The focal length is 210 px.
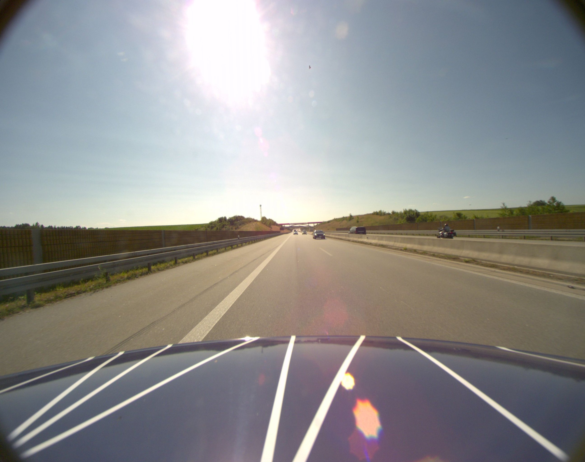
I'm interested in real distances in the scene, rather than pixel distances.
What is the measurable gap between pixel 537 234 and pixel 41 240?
31374 mm

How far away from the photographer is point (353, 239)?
1060 inches

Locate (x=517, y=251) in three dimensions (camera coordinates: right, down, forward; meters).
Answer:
(7.72, 0.64, 7.10)

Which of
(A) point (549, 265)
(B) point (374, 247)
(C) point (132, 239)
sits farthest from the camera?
(B) point (374, 247)

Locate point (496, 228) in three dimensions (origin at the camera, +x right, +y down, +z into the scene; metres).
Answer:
(22.92, -0.53, 23.22)

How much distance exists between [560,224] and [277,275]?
25603 mm

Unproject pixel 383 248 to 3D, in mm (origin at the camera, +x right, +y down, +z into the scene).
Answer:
(6997, 1179, 16019)

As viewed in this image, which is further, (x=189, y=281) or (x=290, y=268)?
(x=290, y=268)

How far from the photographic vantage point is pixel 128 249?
32.0ft

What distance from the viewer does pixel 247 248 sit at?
20.1 m

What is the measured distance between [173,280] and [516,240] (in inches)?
1088

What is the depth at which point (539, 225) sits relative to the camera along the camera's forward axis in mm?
19116

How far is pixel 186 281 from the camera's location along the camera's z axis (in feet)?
23.7

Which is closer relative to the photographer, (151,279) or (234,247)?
(151,279)

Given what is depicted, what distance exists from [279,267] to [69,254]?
7.61 metres

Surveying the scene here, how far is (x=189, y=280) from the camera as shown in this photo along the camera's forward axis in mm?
7416

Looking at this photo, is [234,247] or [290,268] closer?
[290,268]

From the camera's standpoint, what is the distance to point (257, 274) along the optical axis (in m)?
8.45

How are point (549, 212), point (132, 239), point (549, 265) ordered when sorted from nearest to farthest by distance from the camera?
point (549, 265), point (132, 239), point (549, 212)

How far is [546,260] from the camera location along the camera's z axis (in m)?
6.23

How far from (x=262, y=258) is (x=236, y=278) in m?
5.38

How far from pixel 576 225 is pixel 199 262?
94.4ft

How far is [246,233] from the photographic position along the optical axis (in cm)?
3268
